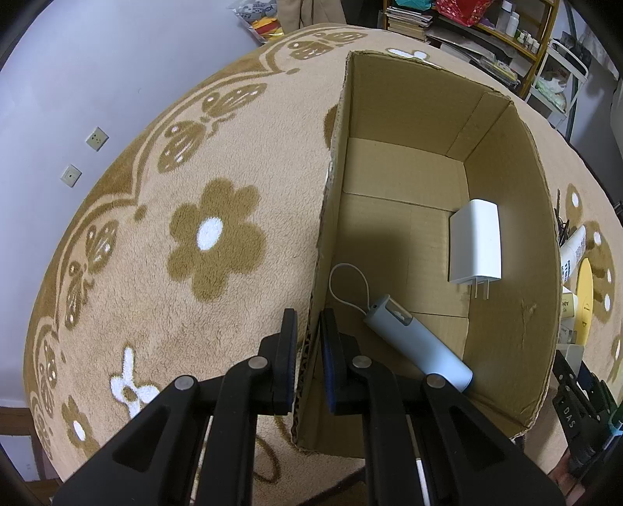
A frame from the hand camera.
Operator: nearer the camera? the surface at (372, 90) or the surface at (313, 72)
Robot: surface at (372, 90)
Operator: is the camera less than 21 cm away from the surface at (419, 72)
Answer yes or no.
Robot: Yes.
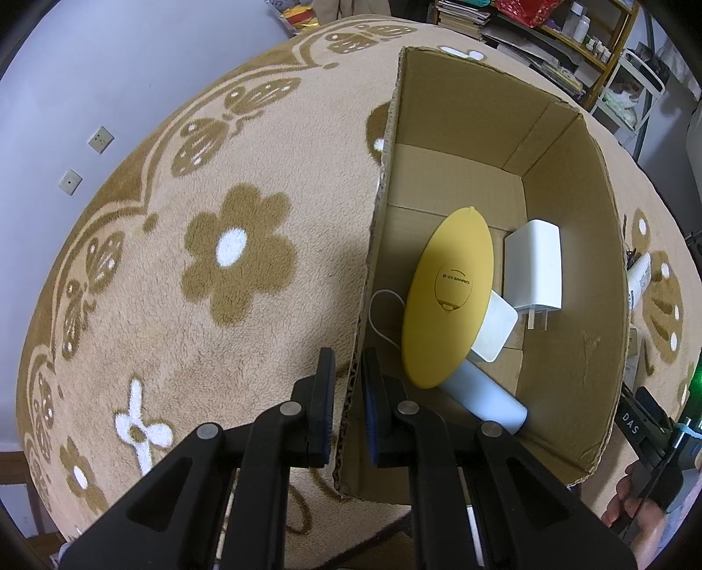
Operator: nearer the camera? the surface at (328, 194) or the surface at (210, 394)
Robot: surface at (210, 394)
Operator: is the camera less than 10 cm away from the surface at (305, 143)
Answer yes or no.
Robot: No.
